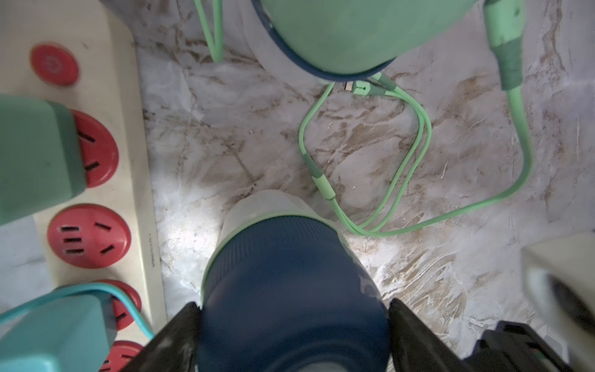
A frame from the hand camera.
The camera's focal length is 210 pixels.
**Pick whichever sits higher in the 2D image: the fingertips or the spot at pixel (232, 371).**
the fingertips

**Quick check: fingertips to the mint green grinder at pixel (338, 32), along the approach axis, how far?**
1.9 centimetres

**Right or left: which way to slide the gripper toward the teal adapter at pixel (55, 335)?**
left

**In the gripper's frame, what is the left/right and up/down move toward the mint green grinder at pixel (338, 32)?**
1.4 centimetres right and 10.1 centimetres up

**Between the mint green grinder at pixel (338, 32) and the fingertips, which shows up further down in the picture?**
the fingertips

